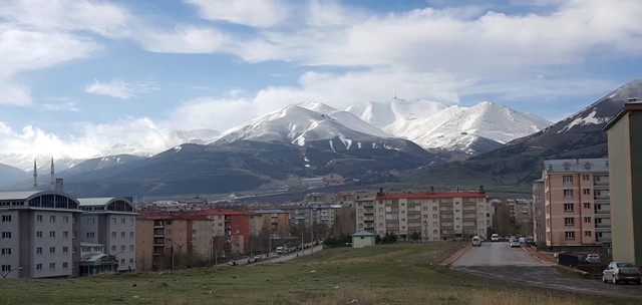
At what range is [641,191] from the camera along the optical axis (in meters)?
59.4

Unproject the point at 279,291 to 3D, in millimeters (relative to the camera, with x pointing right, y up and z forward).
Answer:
(-1777, -5931, 35938)

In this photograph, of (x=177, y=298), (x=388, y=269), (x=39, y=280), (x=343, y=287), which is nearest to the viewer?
(x=177, y=298)

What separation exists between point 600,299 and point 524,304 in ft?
27.8

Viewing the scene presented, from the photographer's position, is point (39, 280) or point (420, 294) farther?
point (39, 280)

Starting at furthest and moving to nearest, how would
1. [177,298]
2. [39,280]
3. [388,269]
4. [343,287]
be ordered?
[388,269], [39,280], [343,287], [177,298]

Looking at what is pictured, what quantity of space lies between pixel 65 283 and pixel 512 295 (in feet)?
74.7

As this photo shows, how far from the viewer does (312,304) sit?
27516 millimetres

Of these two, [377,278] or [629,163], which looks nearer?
[377,278]

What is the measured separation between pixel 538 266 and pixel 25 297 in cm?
4671

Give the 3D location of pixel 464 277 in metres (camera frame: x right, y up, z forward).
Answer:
(8.85, -7.68, 51.78)

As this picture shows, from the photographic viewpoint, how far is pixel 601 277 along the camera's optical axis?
53375mm

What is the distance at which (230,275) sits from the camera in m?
57.9

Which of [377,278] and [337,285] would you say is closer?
[337,285]

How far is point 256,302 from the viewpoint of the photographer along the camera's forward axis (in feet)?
94.8

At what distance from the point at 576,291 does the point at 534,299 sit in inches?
428

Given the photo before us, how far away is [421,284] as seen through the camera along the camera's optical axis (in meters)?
43.2

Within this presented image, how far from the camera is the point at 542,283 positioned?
46.0 m

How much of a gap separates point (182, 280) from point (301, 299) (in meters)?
20.3

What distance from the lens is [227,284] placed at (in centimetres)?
4428

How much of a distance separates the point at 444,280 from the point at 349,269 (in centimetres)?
1347

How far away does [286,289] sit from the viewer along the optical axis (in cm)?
3775

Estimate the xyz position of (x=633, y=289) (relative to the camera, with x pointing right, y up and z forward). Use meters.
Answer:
(15.39, -6.75, 41.47)
